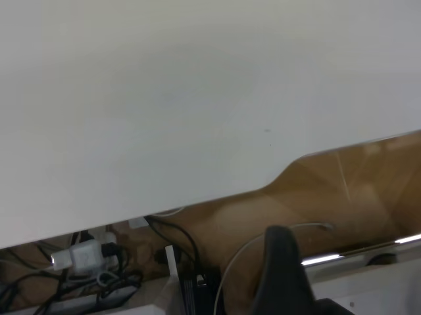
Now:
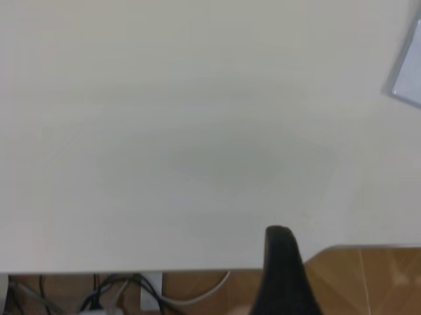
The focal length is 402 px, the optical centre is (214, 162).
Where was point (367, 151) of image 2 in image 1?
[323, 48]
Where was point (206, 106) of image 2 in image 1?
[138, 29]
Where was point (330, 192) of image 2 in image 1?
[290, 102]
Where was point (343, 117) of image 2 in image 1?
[293, 11]
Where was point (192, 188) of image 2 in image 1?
[144, 128]
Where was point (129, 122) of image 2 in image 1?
[55, 65]
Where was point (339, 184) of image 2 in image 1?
[298, 91]
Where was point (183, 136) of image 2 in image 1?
[120, 71]
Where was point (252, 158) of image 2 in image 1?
[201, 81]
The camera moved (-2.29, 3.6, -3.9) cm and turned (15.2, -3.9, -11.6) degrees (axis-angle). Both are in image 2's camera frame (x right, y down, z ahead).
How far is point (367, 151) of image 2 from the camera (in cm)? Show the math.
Same point in image 1: (323, 48)
Lens distortion: small
Corrected for the turn = (323, 48) rotated by (-15.2, 3.9, 11.6) degrees = (359, 182)
Parallax in y = 182 - 151 = 31 px
Pixels from centre = 182 - 162 = 20 px
Depth = (focal length * move down - pixels from centre * move ahead) / parallax = (402 * 3.6 - 20 * (-3.9)) / 31 = (1447.2 - (-78)) / 31 = 1525.2 / 31 = 49.2 cm
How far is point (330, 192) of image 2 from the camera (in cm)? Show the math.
Same point in image 1: (290, 102)
Lens distortion: small
Corrected for the turn = (290, 102) rotated by (-15.2, 3.9, 11.6) degrees = (319, 228)
Parallax in y = 228 - 192 = 36 px
Pixels from centre = 228 - 162 = 66 px
Depth = (focal length * move down - pixels from centre * move ahead) / parallax = (402 * 3.6 - 66 * (-3.9)) / 36 = (1447.2 - (-257.4)) / 36 = 1704.6 / 36 = 47.3 cm
